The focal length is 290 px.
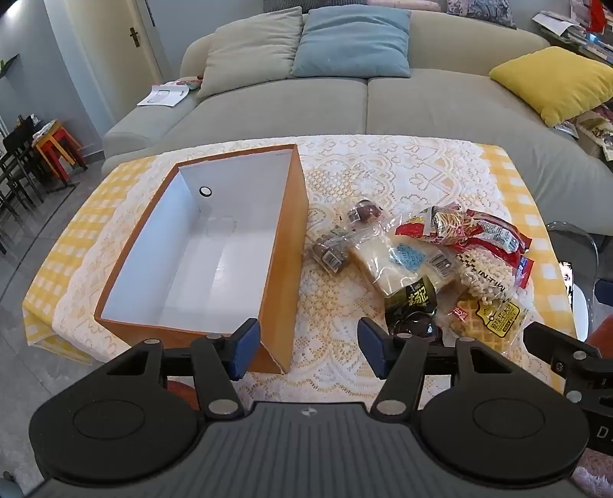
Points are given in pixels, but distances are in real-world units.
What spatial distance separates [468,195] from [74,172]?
3053 mm

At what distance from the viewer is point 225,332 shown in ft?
1.156

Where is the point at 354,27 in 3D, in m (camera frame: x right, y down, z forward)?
(0.176, -0.864, 0.817)

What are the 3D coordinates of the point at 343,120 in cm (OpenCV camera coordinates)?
(9.2, -35.5, 68.9)

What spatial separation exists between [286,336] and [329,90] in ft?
2.646

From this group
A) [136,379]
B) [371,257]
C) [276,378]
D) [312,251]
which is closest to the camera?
[136,379]

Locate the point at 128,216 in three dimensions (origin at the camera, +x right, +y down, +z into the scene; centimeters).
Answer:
(-41.4, -9.2, 56.5)

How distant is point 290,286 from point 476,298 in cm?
21.9

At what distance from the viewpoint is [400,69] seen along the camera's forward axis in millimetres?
794

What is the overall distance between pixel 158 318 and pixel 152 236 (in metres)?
0.121

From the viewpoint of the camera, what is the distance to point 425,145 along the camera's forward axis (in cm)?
55.0

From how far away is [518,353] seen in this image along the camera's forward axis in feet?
0.862

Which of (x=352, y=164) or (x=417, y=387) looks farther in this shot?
(x=352, y=164)

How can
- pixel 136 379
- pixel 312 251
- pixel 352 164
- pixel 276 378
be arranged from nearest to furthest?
pixel 136 379
pixel 276 378
pixel 312 251
pixel 352 164

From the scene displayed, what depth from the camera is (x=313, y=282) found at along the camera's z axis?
1.243ft

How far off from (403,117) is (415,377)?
735mm

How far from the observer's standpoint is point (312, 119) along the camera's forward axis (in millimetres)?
706

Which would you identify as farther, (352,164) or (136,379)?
(352,164)

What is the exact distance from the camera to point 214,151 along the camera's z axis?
669 millimetres

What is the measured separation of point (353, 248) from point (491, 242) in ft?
0.646

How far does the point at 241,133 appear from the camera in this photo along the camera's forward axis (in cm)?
72.4

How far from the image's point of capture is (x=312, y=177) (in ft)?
1.731

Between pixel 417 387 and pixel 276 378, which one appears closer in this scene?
pixel 417 387
